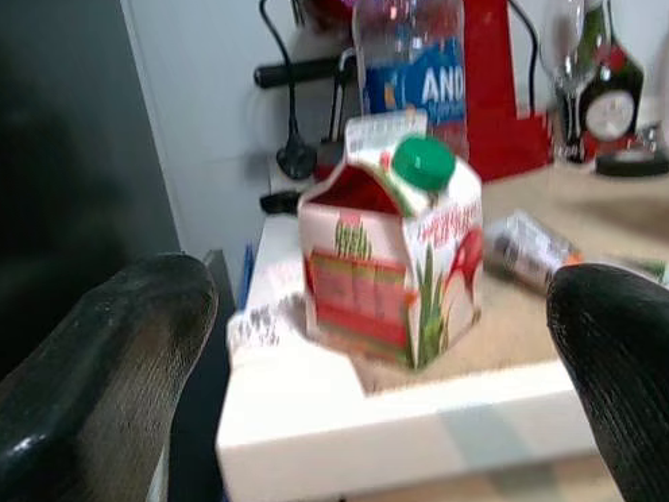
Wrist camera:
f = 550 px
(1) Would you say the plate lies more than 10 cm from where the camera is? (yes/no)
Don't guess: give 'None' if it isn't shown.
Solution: None
